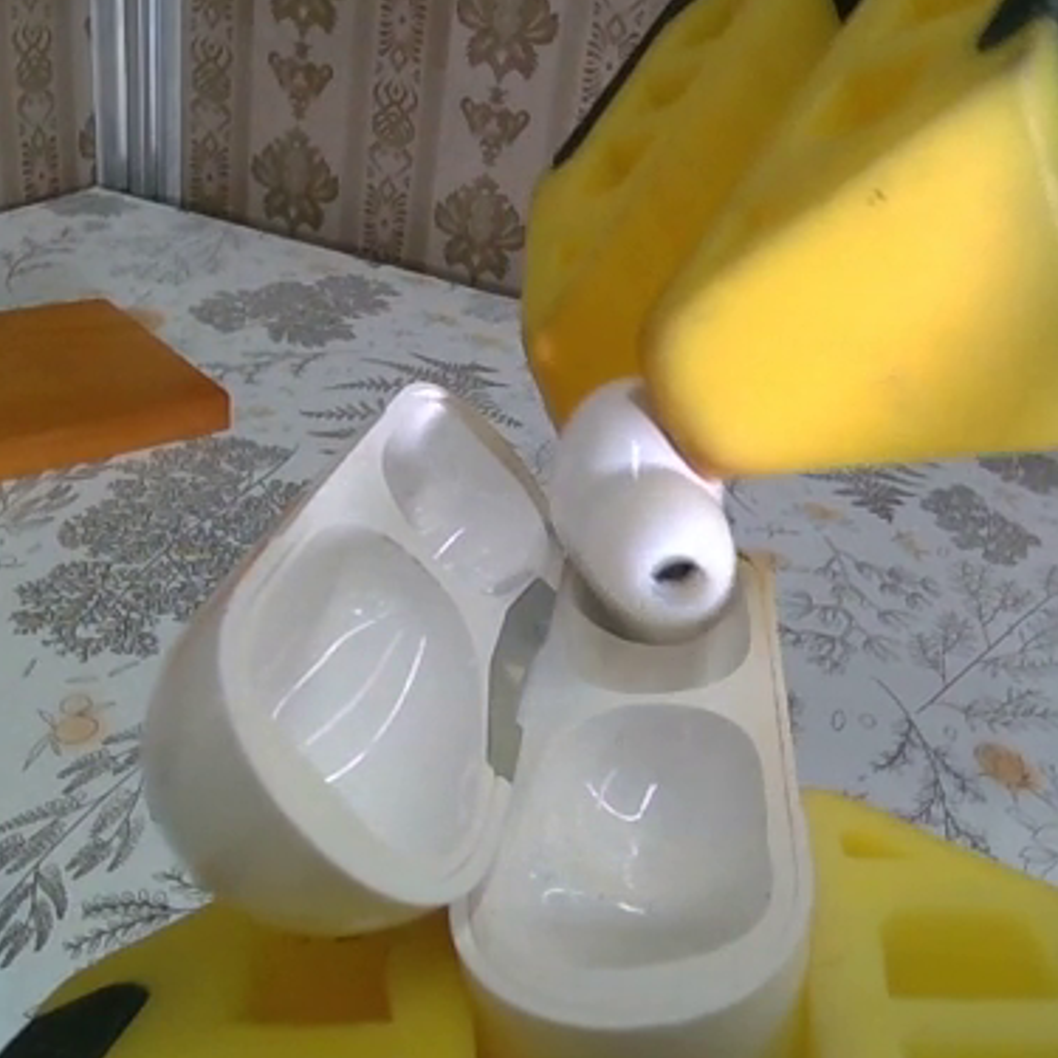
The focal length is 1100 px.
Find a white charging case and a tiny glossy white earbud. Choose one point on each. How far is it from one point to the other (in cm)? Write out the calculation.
White charging case: pixel (633, 904), depth ≈ 6.4 cm
Tiny glossy white earbud: pixel (644, 514), depth ≈ 8.4 cm
Difference in the image plane ≈ 2.2 cm
Depth difference = 8.4 - 6.4 = 2.0 cm
Distance = sqrt(difference in the image plane^2 + depth difference^2) = sqrt(2.2^2 + 2.0^2) = 3.0 cm
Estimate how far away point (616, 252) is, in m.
0.103
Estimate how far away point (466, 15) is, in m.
0.695
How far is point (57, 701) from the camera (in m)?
0.327
